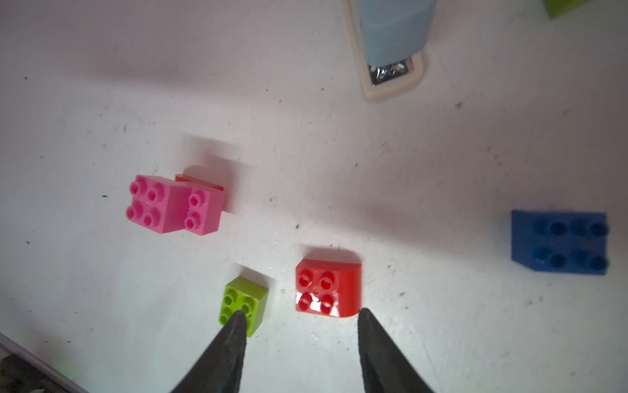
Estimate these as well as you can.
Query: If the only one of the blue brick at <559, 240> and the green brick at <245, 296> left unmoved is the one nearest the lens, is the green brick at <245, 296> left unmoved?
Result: no
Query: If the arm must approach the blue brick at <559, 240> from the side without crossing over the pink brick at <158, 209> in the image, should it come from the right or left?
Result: right
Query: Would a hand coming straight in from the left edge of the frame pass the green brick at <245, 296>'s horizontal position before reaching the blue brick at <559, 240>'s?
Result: yes
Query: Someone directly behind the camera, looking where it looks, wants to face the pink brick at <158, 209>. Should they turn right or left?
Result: left
